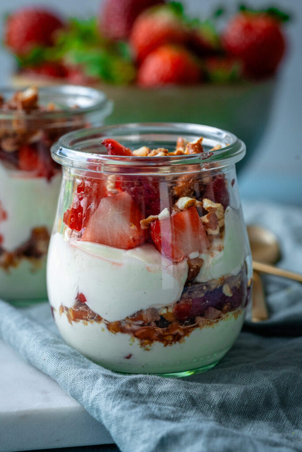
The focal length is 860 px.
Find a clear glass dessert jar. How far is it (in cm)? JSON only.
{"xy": [150, 246], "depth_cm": 29.3}
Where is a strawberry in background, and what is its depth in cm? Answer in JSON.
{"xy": [256, 40], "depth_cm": 48.1}
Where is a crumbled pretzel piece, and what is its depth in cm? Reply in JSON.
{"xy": [212, 217], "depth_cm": 29.8}
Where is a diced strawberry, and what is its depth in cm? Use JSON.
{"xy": [116, 223], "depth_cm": 29.4}
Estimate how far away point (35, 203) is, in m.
0.360
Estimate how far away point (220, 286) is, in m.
0.304
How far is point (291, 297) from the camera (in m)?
0.379
